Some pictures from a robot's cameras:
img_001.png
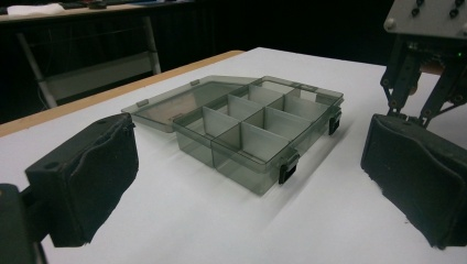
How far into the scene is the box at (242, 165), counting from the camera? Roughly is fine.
22 centimeters
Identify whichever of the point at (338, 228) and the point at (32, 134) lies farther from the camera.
the point at (32, 134)
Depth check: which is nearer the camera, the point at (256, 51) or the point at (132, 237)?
the point at (132, 237)
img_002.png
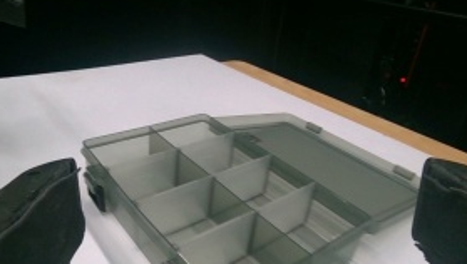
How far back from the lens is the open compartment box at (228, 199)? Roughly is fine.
26 centimeters
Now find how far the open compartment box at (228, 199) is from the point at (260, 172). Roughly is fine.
6 centimeters
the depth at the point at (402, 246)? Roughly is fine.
29 centimeters
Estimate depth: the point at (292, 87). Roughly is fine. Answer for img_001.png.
36 centimeters
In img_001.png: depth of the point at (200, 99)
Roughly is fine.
41 centimeters
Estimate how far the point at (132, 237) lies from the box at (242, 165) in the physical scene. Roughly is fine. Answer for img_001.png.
11 centimeters
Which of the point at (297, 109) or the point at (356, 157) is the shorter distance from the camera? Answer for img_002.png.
the point at (356, 157)
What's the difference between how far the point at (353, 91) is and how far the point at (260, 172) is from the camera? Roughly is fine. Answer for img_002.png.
115 centimeters
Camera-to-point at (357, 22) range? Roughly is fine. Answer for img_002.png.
136 centimeters
